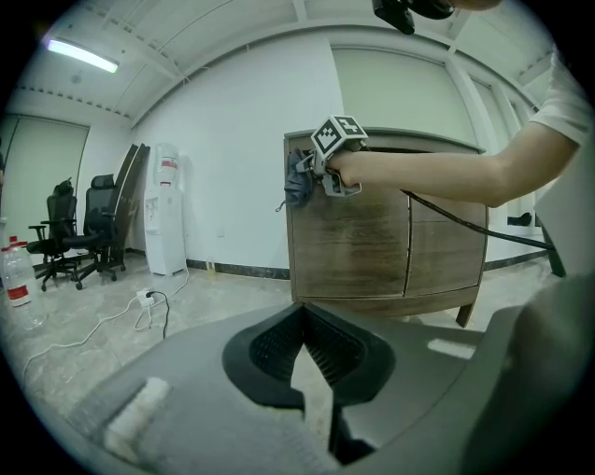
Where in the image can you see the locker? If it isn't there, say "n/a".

(x=374, y=237)

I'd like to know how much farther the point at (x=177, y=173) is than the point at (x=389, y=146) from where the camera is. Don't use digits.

seventy-four centimetres

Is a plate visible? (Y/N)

N

